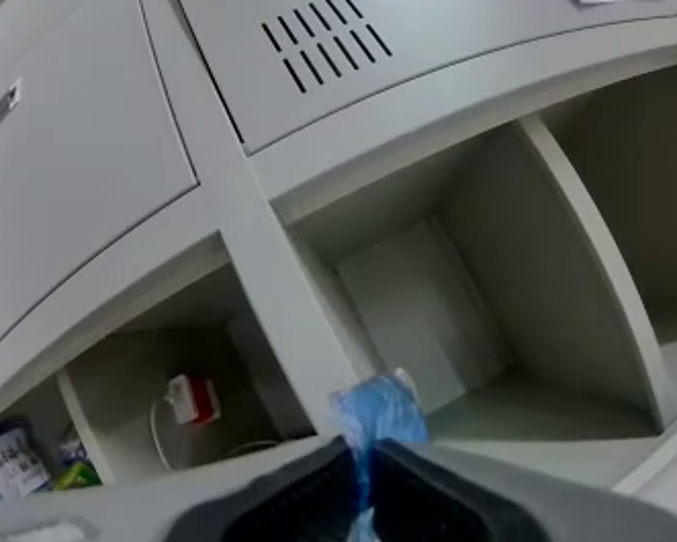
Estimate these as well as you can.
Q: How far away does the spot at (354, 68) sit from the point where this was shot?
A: 16.4 cm
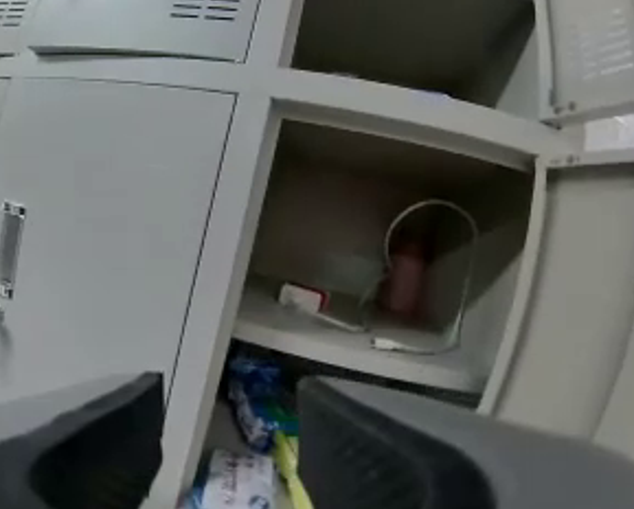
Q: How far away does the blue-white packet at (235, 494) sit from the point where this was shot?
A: 30.9 cm
